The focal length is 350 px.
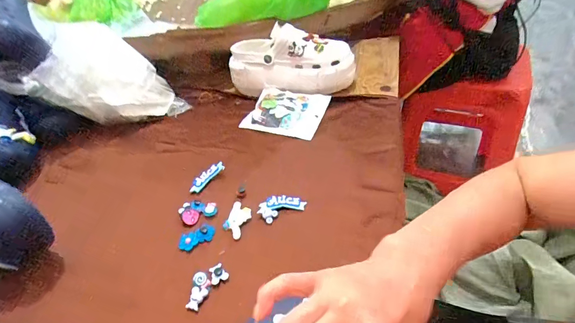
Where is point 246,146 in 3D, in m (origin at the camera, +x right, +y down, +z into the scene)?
(-0.072, -0.027, 0.604)

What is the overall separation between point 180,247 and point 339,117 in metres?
0.35

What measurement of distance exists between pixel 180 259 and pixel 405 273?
0.956 ft

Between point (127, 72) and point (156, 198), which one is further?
point (127, 72)

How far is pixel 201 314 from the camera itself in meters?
0.38

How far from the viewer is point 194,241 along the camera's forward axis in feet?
1.49

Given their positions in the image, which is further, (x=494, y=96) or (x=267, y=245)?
(x=494, y=96)

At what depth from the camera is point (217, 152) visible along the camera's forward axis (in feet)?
1.97

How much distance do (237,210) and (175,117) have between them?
0.33 meters

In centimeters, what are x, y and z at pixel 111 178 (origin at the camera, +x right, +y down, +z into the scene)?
(-30.2, 2.9, 59.4)

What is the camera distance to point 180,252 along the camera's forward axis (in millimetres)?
447

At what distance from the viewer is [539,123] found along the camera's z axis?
1692 millimetres

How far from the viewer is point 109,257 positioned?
45.8 centimetres

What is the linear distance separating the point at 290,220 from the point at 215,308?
144 mm

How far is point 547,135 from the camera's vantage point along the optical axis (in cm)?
169.6

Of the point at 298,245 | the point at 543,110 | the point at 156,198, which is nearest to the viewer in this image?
the point at 298,245

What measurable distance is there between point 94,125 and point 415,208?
2.791 ft

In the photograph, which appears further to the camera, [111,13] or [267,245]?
[111,13]

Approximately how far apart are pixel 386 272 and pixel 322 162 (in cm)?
29.4

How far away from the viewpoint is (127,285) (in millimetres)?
422

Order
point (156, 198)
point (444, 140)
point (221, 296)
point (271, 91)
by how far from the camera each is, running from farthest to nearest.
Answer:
point (444, 140) → point (271, 91) → point (156, 198) → point (221, 296)

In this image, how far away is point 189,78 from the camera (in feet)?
2.42

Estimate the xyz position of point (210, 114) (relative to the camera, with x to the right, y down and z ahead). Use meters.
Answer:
(-0.158, -0.096, 0.711)
